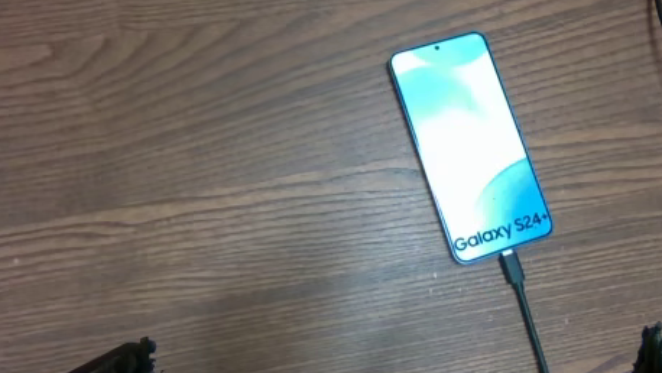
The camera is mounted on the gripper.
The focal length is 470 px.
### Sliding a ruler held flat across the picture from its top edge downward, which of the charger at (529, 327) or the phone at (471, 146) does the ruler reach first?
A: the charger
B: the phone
B

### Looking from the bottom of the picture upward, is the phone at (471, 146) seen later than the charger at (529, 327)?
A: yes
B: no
A

